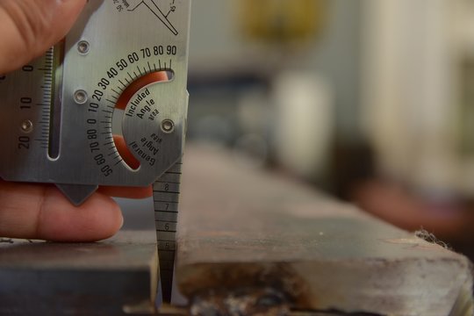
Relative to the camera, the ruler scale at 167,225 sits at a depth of twenty-six centimetres.
